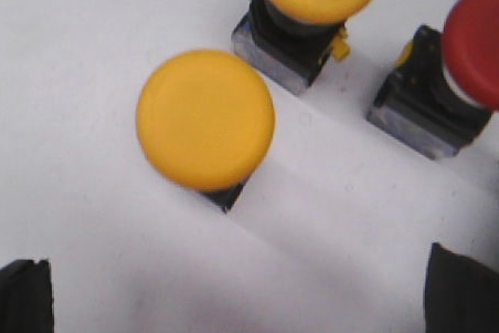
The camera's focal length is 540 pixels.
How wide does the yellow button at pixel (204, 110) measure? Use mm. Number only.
37

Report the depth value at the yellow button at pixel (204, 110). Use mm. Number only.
146

